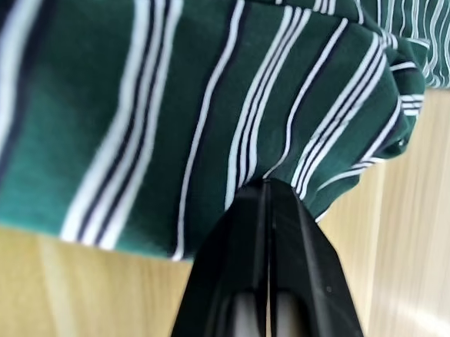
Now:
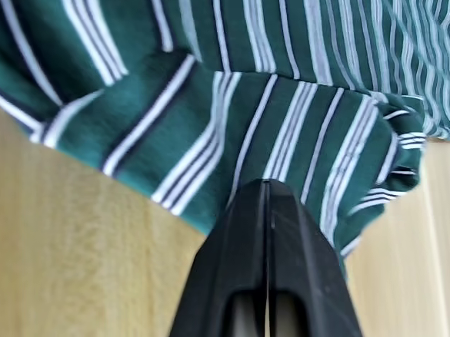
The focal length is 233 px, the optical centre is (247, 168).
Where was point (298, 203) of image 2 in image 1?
on the gripper
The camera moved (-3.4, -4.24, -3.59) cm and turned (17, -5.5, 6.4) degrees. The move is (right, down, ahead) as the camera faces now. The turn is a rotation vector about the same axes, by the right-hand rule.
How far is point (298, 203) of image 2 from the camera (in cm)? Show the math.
Match in image 1: it moves with the camera, so can't triangulate
Depth ≈ 7.7 cm
